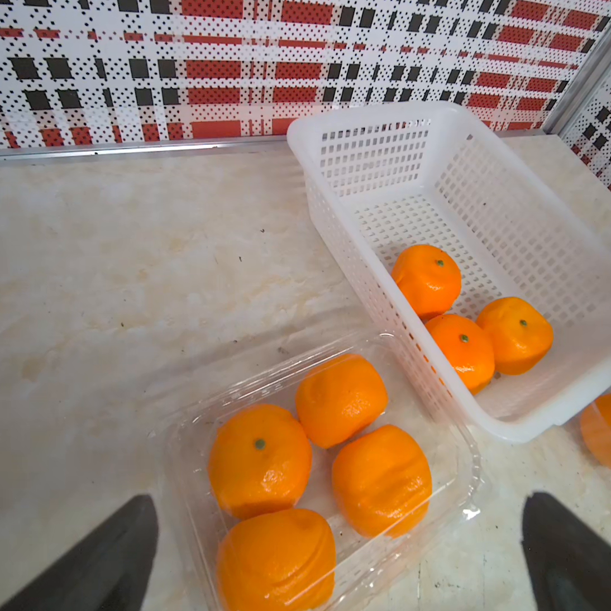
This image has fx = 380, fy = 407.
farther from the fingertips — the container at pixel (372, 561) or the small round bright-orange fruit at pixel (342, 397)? the container
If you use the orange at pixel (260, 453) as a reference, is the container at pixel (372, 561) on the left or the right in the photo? right
